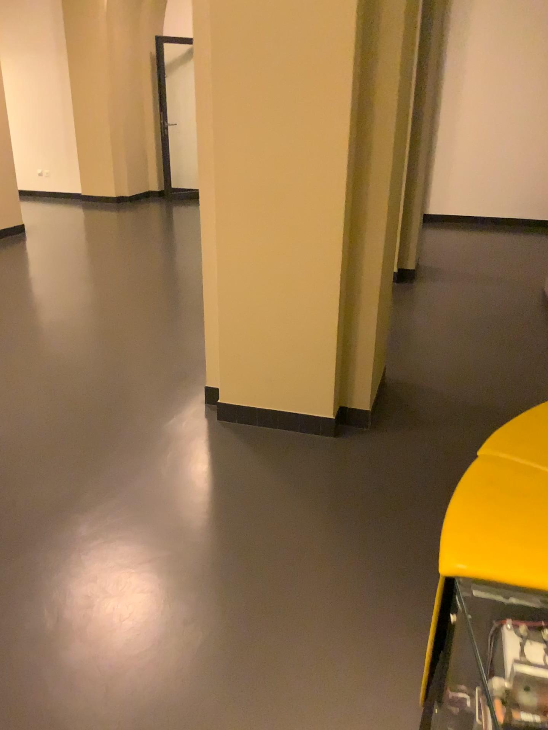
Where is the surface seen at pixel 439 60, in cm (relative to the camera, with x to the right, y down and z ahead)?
(127, -226, 460)

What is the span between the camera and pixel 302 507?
223cm

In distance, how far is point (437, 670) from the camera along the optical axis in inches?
52.1

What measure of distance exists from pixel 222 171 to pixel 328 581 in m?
1.60

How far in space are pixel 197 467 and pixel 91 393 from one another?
0.90m

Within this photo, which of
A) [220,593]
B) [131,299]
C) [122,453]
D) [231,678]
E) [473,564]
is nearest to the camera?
[473,564]

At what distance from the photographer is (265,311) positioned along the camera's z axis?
2.57m

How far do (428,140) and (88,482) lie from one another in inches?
148

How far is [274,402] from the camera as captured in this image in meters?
2.73

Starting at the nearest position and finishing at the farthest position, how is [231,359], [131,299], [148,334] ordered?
[231,359], [148,334], [131,299]

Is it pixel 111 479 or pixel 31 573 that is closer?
pixel 31 573

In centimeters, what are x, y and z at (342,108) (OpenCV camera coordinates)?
(25, -89, 217)

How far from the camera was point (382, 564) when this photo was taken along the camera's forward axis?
6.40ft

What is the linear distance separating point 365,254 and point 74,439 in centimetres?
148

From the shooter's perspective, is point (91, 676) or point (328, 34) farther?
point (328, 34)

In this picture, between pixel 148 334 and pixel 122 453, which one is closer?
pixel 122 453

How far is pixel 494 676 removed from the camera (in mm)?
1188

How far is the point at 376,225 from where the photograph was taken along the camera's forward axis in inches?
95.0

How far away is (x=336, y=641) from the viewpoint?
1.67 m

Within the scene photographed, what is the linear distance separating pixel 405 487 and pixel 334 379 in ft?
1.81

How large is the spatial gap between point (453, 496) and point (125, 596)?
40.0 inches

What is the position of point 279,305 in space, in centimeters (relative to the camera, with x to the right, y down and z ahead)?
(3, -22, 254)

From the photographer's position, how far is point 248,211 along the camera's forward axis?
2.43m
